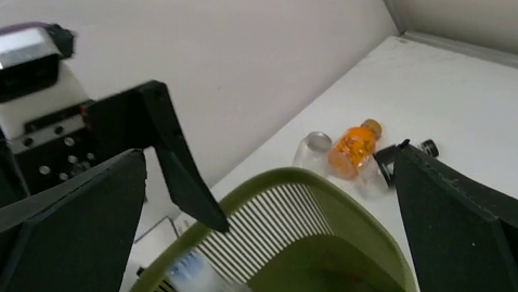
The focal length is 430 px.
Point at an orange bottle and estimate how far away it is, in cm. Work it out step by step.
Location: (355, 144)
Edge pixels: (336, 172), (373, 120)
Apparent span = √((373 − 336)² + (172 − 120)²) = 64 px
Physical span ≈ 12.3 cm
Depth = focal length × physical span ÷ apparent span = 430 × 12.3 ÷ 64 = 82.6 cm
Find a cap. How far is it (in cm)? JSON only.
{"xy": [371, 124], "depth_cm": 81.7}
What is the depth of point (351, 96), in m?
0.98
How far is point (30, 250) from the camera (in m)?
0.08
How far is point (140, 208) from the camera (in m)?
0.14
